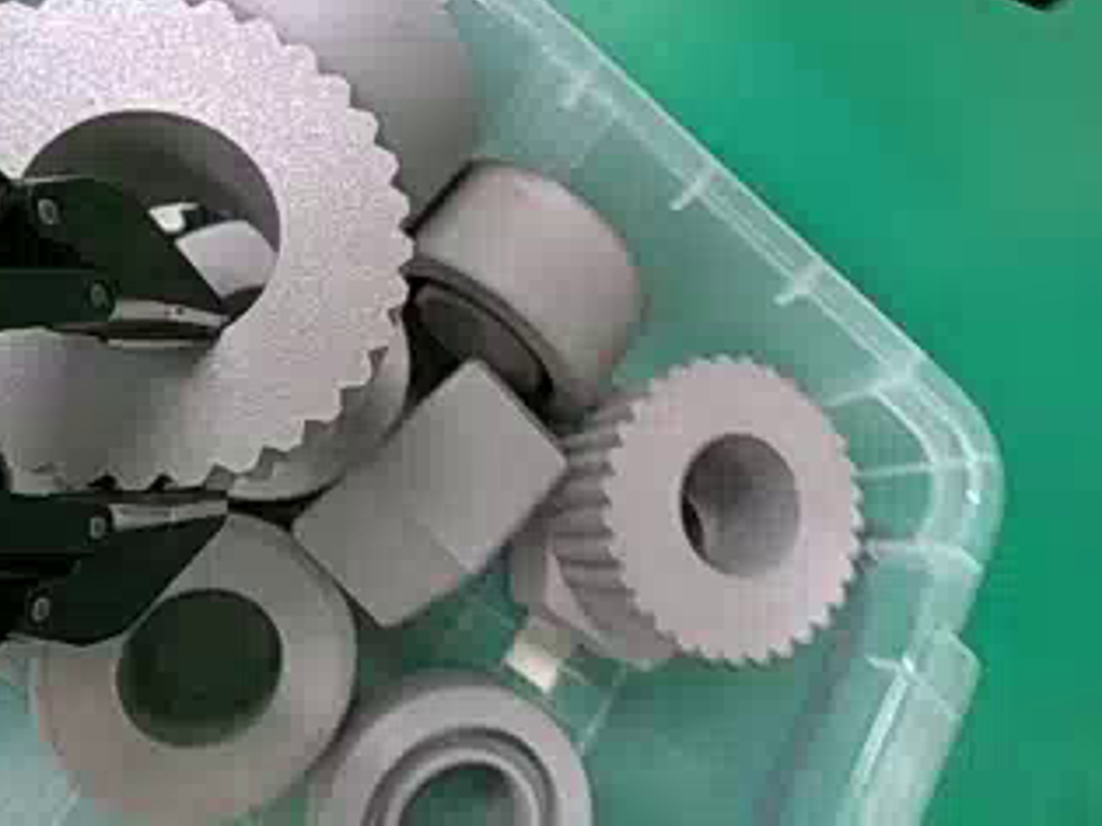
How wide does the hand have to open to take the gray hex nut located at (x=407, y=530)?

4.8 cm

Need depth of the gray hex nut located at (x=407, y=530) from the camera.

23.6 cm

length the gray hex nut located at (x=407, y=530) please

8.6 cm

